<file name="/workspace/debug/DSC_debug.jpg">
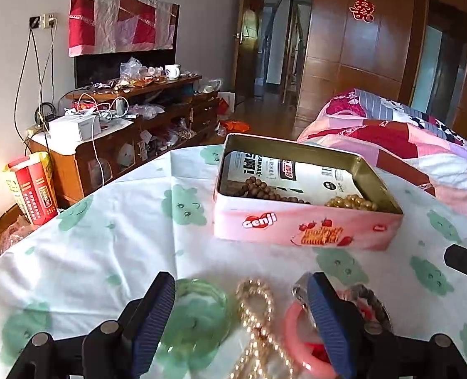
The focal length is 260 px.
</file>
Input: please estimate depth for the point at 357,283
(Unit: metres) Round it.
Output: 0.2 m
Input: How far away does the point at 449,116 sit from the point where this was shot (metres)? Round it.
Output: 2.1 m
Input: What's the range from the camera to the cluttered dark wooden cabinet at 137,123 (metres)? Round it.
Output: 1.2 m
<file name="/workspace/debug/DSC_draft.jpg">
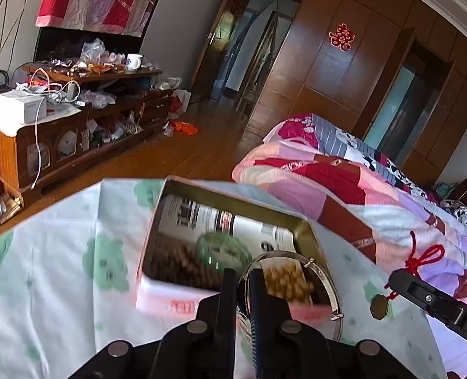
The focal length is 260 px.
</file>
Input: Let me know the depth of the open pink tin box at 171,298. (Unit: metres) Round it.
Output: 0.2 m
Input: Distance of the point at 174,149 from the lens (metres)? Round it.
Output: 1.9 m
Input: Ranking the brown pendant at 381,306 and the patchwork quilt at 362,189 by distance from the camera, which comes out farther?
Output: the patchwork quilt
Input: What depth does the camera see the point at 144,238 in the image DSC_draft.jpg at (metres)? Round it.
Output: 0.3 m
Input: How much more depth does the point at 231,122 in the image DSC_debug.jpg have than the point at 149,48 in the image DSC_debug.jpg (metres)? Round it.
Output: 1.0 m
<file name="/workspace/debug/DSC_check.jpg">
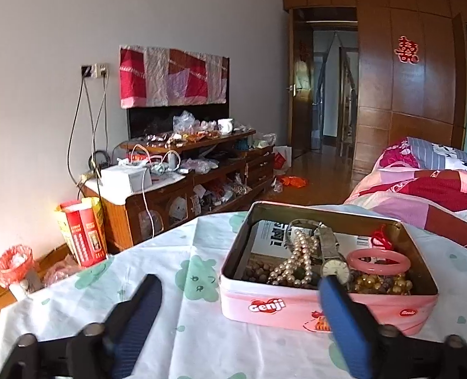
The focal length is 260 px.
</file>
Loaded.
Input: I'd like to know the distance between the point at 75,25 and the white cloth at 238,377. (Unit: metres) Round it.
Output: 1.6 m
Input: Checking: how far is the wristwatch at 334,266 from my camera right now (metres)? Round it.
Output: 0.2 m
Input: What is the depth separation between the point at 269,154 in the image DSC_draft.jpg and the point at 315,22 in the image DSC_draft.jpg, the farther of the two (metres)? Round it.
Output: 1.4 m
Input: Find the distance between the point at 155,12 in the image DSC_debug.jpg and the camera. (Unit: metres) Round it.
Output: 1.3 m
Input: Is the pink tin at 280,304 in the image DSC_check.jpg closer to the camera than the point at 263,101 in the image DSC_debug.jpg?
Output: yes
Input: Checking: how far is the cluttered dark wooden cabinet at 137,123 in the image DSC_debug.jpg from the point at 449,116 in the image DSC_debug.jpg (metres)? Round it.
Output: 3.2 m
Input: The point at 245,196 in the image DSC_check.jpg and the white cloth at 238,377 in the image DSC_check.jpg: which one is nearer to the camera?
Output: the white cloth at 238,377 in the image DSC_check.jpg
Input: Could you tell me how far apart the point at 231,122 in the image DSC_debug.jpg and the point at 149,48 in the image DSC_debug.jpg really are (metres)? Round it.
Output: 1.1 m
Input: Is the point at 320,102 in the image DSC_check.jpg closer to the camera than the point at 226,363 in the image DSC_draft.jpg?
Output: no
